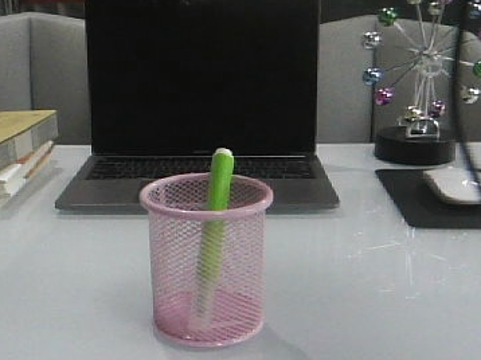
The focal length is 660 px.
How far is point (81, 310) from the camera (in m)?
0.501
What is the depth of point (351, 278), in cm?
54.7
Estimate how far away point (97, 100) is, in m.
0.874
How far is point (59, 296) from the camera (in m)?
0.524
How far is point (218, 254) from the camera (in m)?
0.423
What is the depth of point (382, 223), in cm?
66.7
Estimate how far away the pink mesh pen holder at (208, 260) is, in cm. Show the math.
Endpoints: (208, 173), (208, 348)
Actual span ≈ 12.4 cm
Apparent span = 348 − 173 = 175 px
Depth = focal length × actual span ÷ apparent span = 660 × 12.4 ÷ 175 = 46.8 cm
